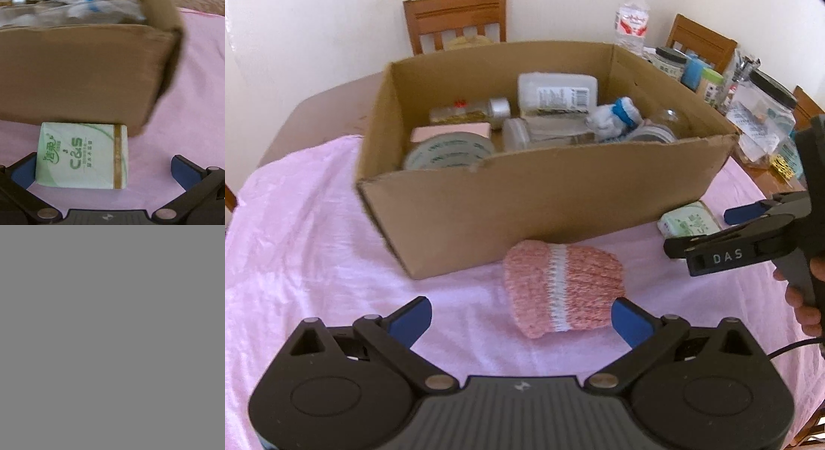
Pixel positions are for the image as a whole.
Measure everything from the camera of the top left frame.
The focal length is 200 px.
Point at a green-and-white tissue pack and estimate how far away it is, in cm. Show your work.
Location: (83, 156)
Edges: (37, 154), (128, 157)
Span in the image = √((128 − 37)² + (157 − 154)²) = 91 px
True span ≈ 5.8 cm
Distance from the camera = focal length × true span ÷ span in the image = 200 × 5.8 ÷ 91 = 12.7 cm
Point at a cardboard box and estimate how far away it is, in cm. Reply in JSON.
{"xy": [39, 75], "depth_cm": 9.9}
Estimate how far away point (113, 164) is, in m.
0.118
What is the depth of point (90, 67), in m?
0.092
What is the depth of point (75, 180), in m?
0.114
